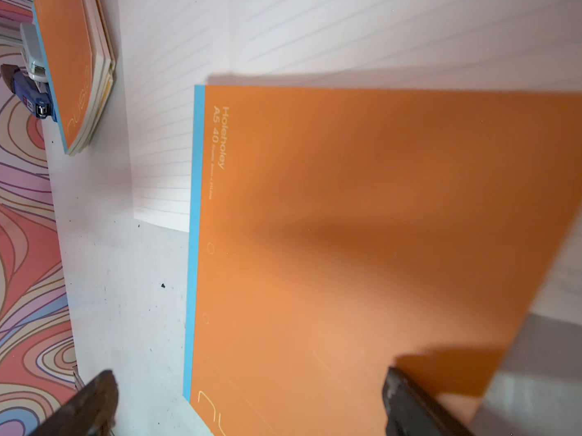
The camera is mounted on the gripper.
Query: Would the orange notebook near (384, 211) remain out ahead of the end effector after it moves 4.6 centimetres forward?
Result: No
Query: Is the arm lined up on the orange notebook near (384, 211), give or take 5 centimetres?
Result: No
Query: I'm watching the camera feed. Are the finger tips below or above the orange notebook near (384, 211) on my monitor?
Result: Below
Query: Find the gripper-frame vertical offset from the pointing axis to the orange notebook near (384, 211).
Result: Up by 5.0 centimetres
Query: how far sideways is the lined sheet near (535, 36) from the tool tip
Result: Right by 6.7 centimetres
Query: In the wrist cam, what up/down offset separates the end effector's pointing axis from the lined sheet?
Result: Up by 9.7 centimetres
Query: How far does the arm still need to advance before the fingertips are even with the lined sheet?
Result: Approximately 1.6 centimetres
